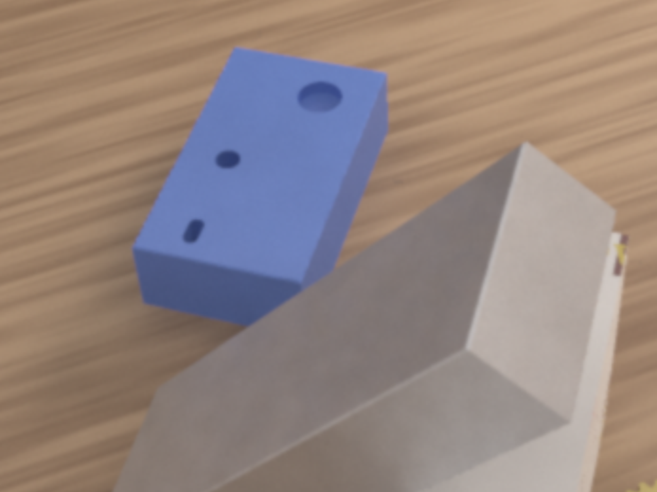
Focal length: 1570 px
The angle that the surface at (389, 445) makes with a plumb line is 0 deg.
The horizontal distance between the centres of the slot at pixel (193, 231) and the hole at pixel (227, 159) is 2.7 centimetres.
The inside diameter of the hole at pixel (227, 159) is 0.7 centimetres.
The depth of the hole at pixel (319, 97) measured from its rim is 0.4 centimetres.
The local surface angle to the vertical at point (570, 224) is 51 deg.
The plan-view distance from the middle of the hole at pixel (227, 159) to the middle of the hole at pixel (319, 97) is 3.5 centimetres.
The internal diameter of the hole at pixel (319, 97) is 1.3 centimetres.
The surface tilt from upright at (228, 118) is 90 deg.
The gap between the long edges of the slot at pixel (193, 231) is 0.4 centimetres.
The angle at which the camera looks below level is 49 deg.
